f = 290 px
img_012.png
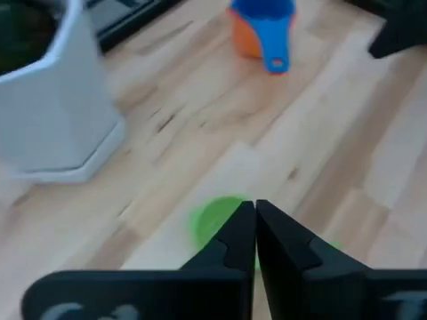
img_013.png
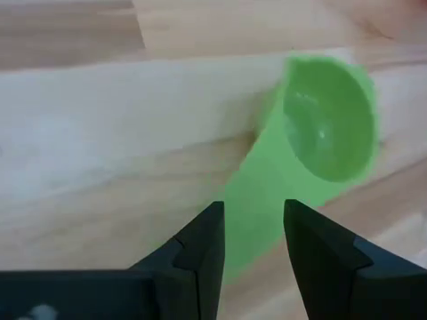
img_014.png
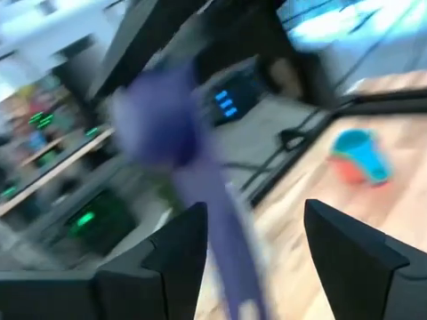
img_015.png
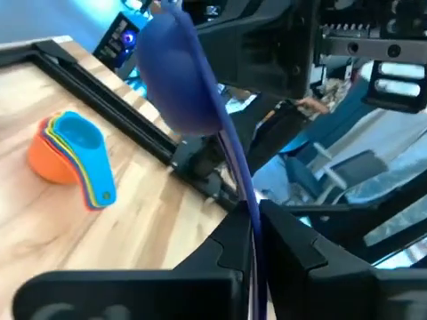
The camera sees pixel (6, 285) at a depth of 28.2 cm.
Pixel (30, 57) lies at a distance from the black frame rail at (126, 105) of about 18.2 cm.
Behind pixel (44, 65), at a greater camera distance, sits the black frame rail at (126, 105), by 8.1 cm.
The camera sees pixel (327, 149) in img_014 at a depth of 63.8 cm.
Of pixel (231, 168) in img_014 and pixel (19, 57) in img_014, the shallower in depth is pixel (231, 168) in img_014.
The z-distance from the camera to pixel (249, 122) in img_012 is 34.8 cm.
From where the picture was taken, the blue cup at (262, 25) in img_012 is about 33.5 cm away.
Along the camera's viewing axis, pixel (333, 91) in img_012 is 36.5 cm out.
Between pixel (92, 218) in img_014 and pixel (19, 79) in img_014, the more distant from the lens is pixel (19, 79) in img_014.
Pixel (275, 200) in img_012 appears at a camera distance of 29.5 cm.
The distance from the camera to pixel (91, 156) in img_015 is 36.2 cm.
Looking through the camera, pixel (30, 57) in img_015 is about 52.3 cm away.
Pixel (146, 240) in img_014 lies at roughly 7.4 cm from the camera.
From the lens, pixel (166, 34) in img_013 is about 15.3 cm away.
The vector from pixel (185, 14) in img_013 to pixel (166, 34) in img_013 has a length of 1.9 cm.
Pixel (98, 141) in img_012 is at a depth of 28.8 cm.
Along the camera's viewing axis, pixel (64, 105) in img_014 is 302.5 cm out.
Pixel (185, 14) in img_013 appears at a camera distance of 15.9 cm.
